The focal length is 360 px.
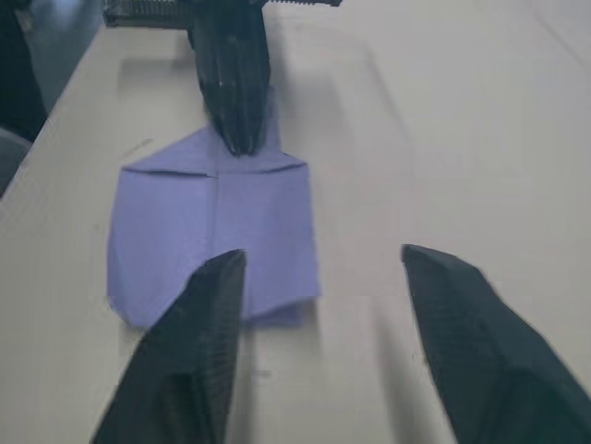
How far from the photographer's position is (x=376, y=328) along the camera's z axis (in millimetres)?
131

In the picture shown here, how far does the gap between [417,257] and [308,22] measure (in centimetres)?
21.1

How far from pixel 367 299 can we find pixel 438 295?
60 millimetres

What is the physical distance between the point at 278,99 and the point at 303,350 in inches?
5.10

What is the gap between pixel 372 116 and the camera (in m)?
0.201

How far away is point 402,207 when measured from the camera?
0.166m

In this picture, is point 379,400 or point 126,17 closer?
point 379,400

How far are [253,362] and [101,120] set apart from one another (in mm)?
123

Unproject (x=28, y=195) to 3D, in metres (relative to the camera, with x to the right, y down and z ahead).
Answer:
(-0.097, -0.009, 0.130)

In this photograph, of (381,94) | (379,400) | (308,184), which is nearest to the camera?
(379,400)

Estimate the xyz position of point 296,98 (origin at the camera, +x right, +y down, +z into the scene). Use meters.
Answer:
(0.001, -0.066, 0.197)

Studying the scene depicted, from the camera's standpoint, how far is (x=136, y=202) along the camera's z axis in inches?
5.24

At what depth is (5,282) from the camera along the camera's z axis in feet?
0.370

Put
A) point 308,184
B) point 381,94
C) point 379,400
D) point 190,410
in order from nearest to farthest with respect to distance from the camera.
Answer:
1. point 190,410
2. point 379,400
3. point 308,184
4. point 381,94

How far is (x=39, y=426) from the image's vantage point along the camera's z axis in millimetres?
96

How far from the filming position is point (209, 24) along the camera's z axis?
0.151 m

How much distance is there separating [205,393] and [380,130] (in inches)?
6.62

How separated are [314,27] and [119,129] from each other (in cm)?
15.2

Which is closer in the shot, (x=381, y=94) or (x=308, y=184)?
(x=308, y=184)

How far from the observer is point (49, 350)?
10.6cm

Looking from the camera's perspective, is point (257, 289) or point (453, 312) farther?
point (257, 289)

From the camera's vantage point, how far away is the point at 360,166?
6.95 inches

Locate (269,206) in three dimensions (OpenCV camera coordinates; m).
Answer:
(-0.010, -0.005, 0.141)
